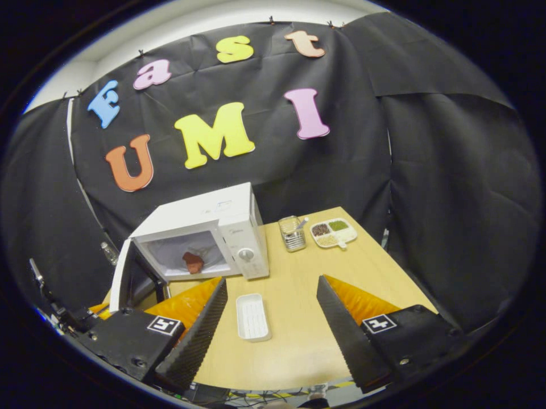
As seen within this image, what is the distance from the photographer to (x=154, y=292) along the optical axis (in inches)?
18.18

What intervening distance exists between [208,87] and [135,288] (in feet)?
3.35

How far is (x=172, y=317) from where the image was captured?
0.07 meters

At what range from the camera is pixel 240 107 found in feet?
2.47

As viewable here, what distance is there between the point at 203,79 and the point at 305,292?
111.3 cm

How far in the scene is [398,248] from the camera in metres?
1.13

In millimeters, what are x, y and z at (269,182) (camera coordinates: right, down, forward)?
(-15, -123, 897)

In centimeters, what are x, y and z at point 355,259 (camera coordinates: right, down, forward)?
(27.3, 20.3, 52.5)

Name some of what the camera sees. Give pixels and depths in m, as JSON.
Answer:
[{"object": "white tray", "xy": [252, 316], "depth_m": 0.389}]

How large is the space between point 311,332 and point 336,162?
2.763 ft

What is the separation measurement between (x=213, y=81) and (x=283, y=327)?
3.750 feet

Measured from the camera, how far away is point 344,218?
0.74 metres

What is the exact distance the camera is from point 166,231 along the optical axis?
44.9cm

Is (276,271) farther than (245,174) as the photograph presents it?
No

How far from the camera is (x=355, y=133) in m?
0.82

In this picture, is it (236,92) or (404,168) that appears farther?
(404,168)

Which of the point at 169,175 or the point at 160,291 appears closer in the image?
the point at 160,291

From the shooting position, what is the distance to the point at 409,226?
0.94m
